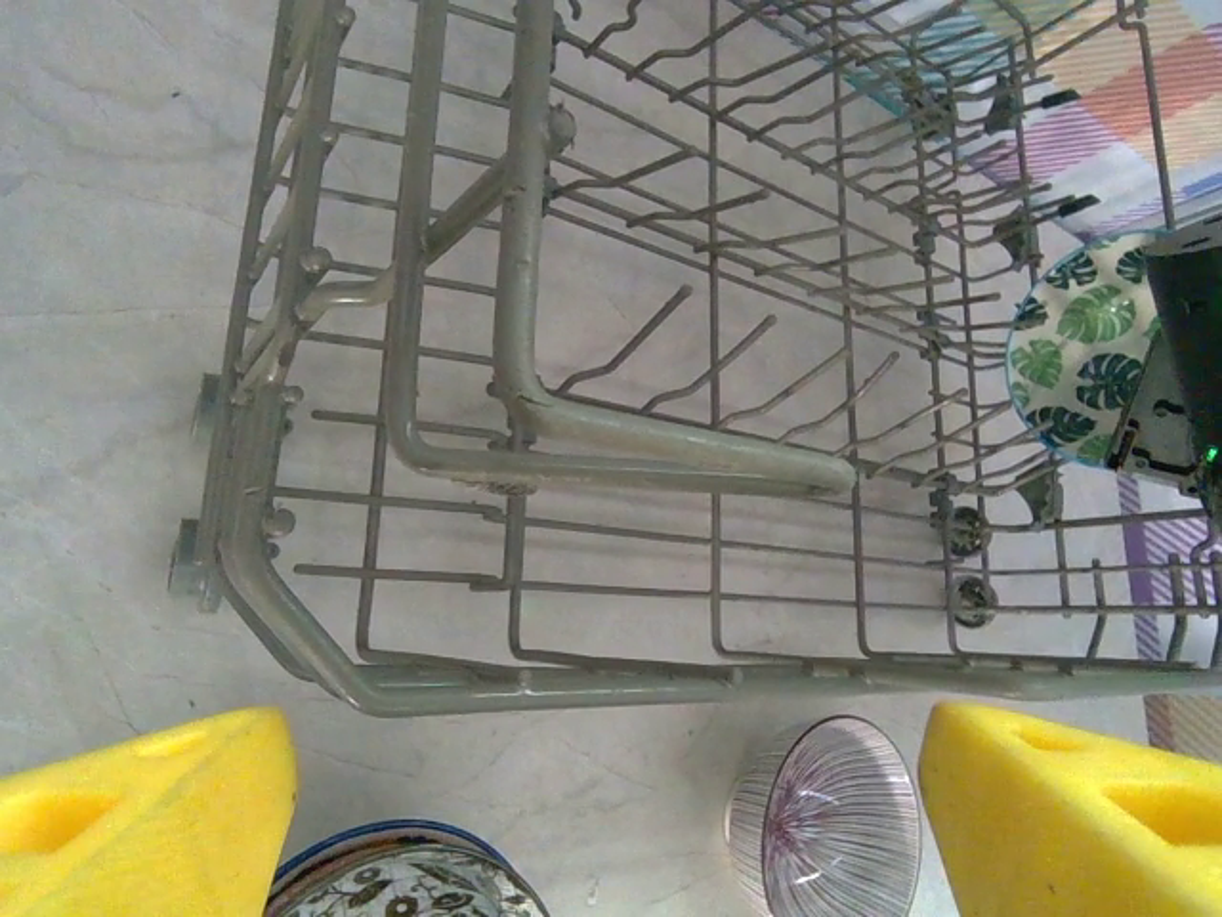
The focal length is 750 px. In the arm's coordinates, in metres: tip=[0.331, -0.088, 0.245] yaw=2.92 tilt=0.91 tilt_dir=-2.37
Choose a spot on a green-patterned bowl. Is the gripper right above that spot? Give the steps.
Green-patterned bowl: pixel (1089, 319)
Going straight down, the gripper lands at: (245, 694)
Offset right in the picture ≈ 0.360 m
Offset up in the picture ≈ 0.185 m
Picture right, in the arm's axes = (cos(yaw), sin(yaw)) = (cos(2.92), sin(2.92)) = (-0.976, 0.220)
Picture up, in the arm's axes = (-sin(yaw), cos(yaw)) = (-0.220, -0.976)
Move = offset right × picture right + offset up × picture up = 0.360 × (-0.976, 0.220) + 0.185 × (-0.220, -0.976) = (-0.392, -0.101) m
Target = tip + move = (0.331, -0.088) + (-0.392, -0.101) = (-0.061, -0.189) m
Length of the move = √((-0.392)² + (-0.101)²) = 0.405 m
Lined up (within 0.02 m)? 0.405 ≥ 0.02, so no
